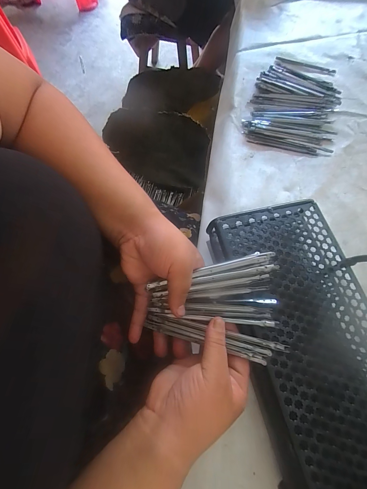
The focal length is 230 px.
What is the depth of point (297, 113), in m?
0.466
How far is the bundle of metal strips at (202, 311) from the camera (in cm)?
25.5
